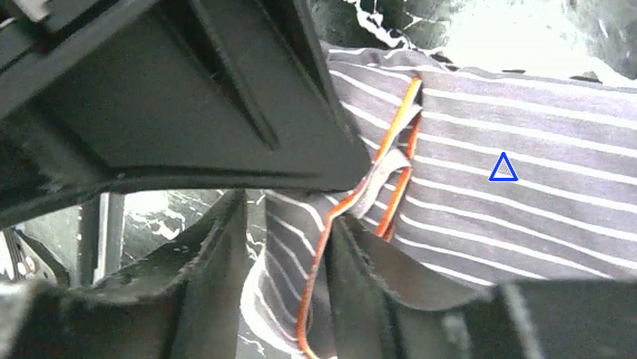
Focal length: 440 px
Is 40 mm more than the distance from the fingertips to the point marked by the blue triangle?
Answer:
no
